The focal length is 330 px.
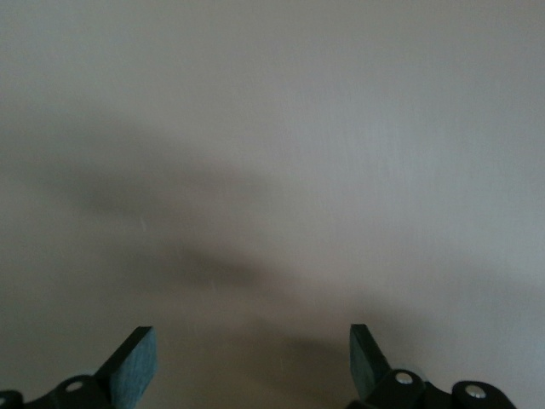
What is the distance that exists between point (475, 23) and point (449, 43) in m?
0.02

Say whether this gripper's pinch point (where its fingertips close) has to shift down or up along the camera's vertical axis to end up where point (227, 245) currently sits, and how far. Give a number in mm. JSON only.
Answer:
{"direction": "up", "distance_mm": 36}

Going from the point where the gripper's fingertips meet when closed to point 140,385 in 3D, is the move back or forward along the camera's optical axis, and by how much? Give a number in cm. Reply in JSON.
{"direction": "back", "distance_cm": 3.0}

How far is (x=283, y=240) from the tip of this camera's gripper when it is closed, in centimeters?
7.8

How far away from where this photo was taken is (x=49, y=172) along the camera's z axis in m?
0.21

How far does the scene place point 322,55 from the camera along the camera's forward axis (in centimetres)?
21.1

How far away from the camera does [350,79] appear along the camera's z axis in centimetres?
21.5

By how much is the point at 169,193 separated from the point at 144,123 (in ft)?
0.16

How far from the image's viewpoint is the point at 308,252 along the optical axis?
23.2 cm

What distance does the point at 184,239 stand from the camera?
0.23m

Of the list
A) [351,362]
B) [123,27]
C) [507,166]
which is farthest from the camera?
[507,166]

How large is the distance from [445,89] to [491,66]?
34mm

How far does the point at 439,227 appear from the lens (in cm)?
23.6

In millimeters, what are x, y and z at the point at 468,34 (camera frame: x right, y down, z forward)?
(127, -114, 215)

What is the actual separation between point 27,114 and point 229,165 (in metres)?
0.13

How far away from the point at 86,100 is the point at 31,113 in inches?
1.39

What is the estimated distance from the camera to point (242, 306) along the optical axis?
236 mm

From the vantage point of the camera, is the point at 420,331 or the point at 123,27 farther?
the point at 420,331

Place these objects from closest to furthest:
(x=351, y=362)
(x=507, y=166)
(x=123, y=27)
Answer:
(x=351, y=362) < (x=123, y=27) < (x=507, y=166)

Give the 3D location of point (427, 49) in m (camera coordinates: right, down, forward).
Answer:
(0.100, -0.104, 0.215)

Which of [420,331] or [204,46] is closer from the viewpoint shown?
[204,46]

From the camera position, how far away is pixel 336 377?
0.25 meters

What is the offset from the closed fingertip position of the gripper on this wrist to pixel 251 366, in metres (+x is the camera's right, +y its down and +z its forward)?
(-0.007, 0.056, 0.080)

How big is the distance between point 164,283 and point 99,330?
5.9 centimetres

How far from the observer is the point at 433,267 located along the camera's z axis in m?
0.24

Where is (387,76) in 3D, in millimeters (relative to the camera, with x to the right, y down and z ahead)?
(74, -87, 216)

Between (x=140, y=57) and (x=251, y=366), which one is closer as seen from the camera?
(x=140, y=57)
